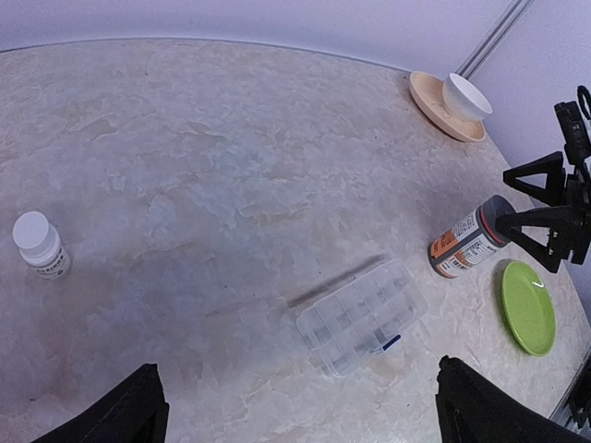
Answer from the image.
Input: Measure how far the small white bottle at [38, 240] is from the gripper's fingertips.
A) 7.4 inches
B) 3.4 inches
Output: A
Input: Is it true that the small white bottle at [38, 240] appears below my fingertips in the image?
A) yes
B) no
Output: B
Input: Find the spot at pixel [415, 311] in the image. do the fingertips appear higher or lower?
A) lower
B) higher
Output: A
